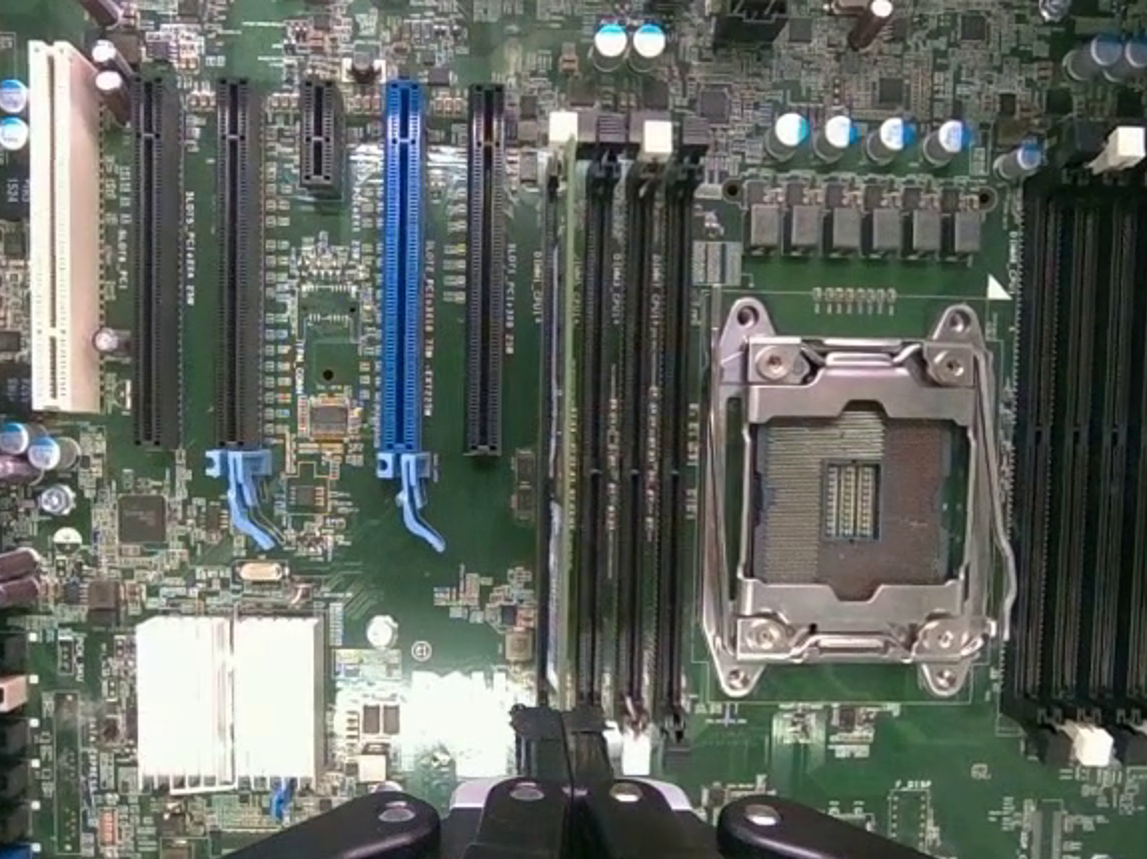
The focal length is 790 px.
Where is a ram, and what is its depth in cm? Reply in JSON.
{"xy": [566, 400], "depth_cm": 19.7}
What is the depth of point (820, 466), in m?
0.203
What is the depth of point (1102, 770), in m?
0.212
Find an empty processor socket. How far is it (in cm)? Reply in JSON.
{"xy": [860, 490], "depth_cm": 20.4}
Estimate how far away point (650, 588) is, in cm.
20.5
